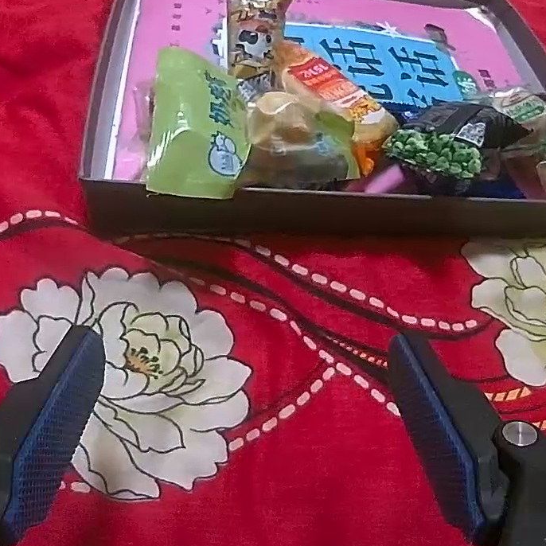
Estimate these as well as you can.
I'd like the distance from the camera to the shallow dark box @ (121, 208).
[a] 12.4 cm
[b] 20.6 cm
Answer: [b] 20.6 cm
Jaw opening for the green packet @ (200, 146)?
[a] 1.9 cm
[b] 3.7 cm
Answer: [b] 3.7 cm
